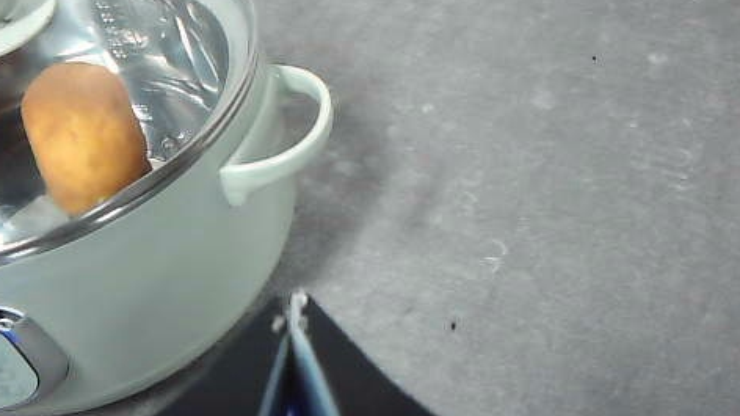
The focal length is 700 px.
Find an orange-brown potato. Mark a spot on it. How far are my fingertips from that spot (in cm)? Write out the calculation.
Where the fingertips would meet: pixel (290, 313), depth ≈ 13.4 cm
Orange-brown potato: pixel (83, 132), depth ≈ 34.6 cm
Forward = object depth - fingertip depth = 34.6 - 13.4 = 21.2 cm
Right of the fingertips ≈ -10.2 cm
Down from the fingertips ≈ -4.8 cm
Distance = √(forward² + right² + down²) = √(21.2² + (-10.2)² + (-4.8)²) = 24.0 cm
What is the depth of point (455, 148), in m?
0.454
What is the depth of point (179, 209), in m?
0.286
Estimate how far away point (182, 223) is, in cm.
29.1
